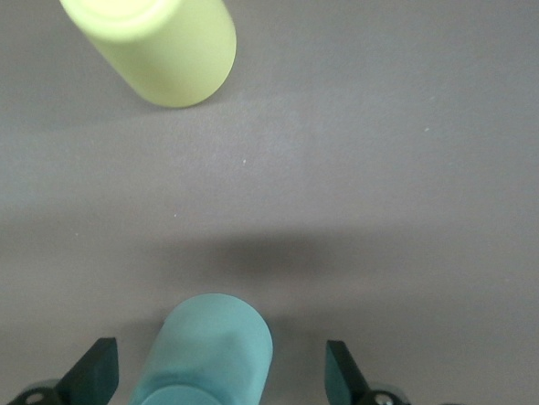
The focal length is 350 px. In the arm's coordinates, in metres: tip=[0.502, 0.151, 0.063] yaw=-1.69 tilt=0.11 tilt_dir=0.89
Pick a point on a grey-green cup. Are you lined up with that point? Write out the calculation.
Grey-green cup: pixel (200, 367)
Spot straight below the gripper: (227, 344)
Gap right in the image: about -0.010 m
Gap up in the image: about -0.002 m
Image right, in the arm's axes = (cos(yaw), sin(yaw)) = (cos(-1.69), sin(-1.69)) = (-0.119, -0.993)
Image up, in the arm's axes = (-sin(yaw), cos(yaw)) = (0.993, -0.119)
Move = gap right * image right + gap up * image up = -0.010 * (-0.119, -0.993) + (-0.002) * (0.993, -0.119) = (-0.001, 0.010) m
Goal = tip + move = (0.502, 0.151) + (-0.001, 0.010) = (0.501, 0.161) m
Length of the move = sqrt((-0.001)^2 + 0.010^2) = 0.010 m
Lined up (within 0.02 m)? 0.010 < 0.02, so yes
